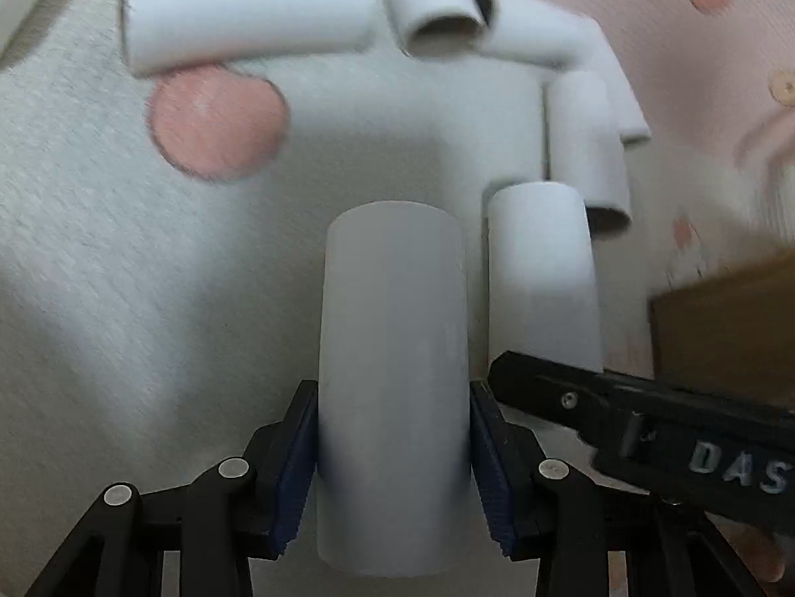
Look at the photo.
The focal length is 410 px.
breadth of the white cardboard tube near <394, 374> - 4.0 cm
